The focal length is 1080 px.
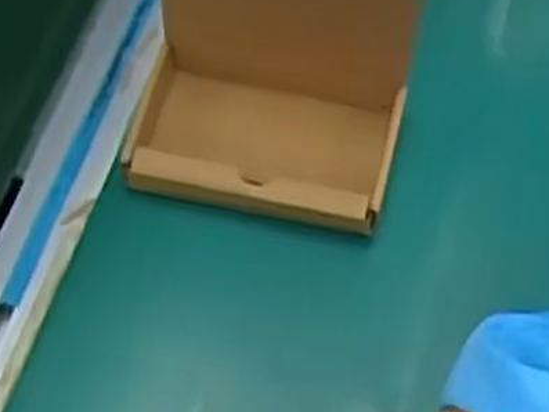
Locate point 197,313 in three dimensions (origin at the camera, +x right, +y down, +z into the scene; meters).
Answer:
(-0.038, 0.053, 0.536)

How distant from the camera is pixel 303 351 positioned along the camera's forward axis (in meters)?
0.533

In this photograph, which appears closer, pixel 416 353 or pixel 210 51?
pixel 416 353

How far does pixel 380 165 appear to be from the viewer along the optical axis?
1.903 feet

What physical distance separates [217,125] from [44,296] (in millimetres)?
128

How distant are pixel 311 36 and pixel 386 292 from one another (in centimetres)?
14.0

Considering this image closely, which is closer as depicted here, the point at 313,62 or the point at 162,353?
the point at 162,353

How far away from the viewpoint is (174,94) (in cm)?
59.3

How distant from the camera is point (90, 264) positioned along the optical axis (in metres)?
0.543

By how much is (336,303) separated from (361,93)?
4.85 inches

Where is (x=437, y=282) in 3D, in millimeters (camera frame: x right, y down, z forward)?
(85, 40, 559)

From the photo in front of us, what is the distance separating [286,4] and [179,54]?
0.241 ft

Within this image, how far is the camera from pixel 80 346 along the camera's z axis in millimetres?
527

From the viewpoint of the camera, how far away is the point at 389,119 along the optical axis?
1.939 feet

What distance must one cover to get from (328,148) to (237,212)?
0.063m

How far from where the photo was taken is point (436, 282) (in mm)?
559

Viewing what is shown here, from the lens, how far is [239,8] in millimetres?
564

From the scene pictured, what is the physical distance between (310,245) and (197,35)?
0.423 feet

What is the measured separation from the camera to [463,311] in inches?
21.77

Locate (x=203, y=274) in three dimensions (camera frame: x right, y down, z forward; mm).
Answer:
(-35, 34, 547)

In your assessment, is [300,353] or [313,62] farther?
[313,62]
